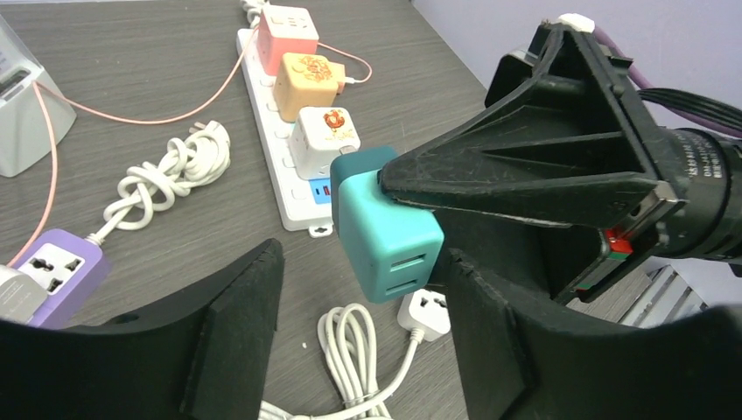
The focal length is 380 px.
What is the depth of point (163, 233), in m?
0.367
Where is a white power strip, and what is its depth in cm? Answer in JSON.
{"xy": [304, 207], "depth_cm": 40.1}
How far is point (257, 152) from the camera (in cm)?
45.2
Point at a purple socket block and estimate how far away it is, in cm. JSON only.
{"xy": [63, 304], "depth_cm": 28.9}
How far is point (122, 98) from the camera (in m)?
0.427
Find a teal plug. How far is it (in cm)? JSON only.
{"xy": [390, 234], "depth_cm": 11.8}
